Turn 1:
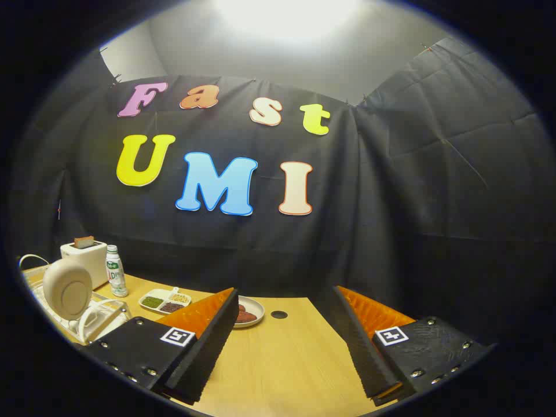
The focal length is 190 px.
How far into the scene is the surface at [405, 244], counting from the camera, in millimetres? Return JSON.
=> {"answer_mm": 637}
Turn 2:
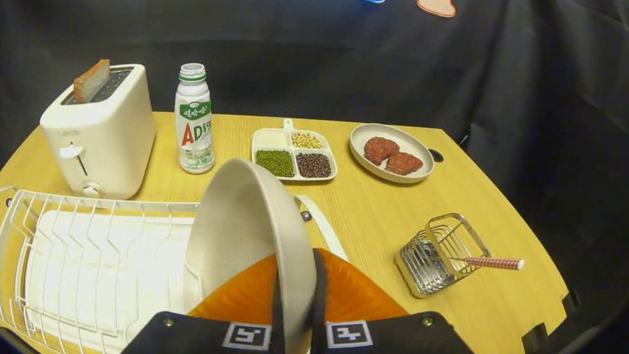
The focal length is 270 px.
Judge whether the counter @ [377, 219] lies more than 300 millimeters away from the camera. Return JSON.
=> {"answer": true}
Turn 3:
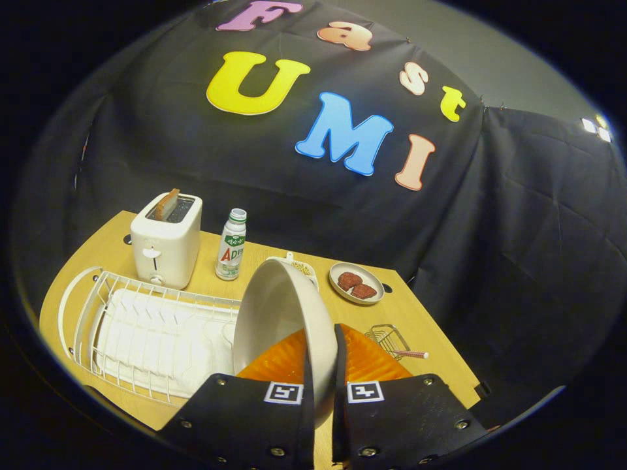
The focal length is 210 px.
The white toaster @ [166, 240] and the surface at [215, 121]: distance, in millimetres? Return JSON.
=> {"answer_mm": 523}
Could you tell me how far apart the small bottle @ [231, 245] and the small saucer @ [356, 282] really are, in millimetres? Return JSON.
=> {"answer_mm": 416}
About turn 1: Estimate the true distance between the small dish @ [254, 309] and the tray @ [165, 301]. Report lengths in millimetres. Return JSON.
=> {"answer_mm": 288}
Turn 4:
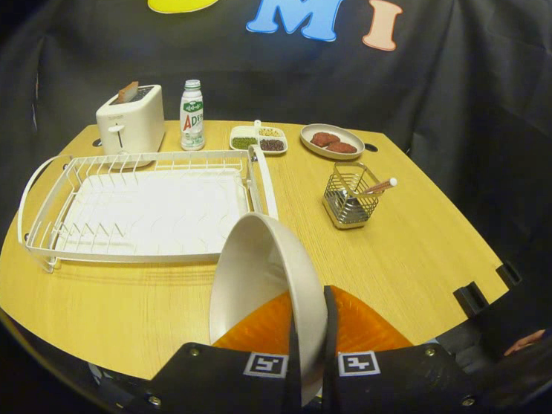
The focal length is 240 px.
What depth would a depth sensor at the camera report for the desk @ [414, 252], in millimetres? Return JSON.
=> {"answer_mm": 393}
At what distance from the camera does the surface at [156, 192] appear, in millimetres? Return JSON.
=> {"answer_mm": 436}
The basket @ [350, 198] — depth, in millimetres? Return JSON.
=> {"answer_mm": 403}
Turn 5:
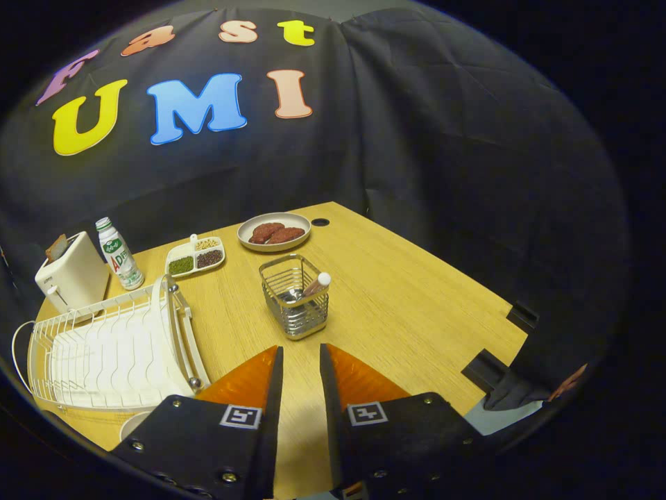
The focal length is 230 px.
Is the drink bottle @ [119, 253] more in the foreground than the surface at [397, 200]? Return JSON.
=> {"answer": true}
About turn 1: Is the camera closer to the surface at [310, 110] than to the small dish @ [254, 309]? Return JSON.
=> {"answer": false}
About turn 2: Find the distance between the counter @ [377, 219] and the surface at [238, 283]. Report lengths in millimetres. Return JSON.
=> {"answer_mm": 355}
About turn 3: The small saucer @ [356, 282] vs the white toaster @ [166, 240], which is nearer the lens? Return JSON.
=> {"answer": "white toaster"}
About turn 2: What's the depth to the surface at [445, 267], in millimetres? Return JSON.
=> {"answer_mm": 288}
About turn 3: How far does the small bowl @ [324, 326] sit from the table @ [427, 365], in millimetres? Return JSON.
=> {"answer_mm": 513}
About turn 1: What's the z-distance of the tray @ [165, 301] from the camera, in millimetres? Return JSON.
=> {"answer_mm": 445}
